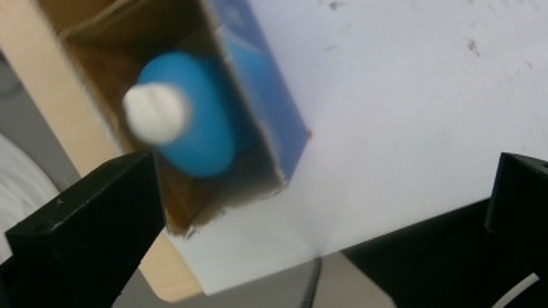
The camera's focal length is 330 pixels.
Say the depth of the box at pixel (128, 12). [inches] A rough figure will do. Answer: Approximately 8 inches.
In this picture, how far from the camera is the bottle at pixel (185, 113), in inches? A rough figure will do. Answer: 7 inches.
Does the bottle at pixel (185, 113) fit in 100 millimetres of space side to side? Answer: Yes.
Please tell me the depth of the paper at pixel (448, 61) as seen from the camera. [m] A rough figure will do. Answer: Around 0.34 metres.
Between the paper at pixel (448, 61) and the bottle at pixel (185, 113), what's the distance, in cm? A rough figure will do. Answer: Around 28 centimetres.
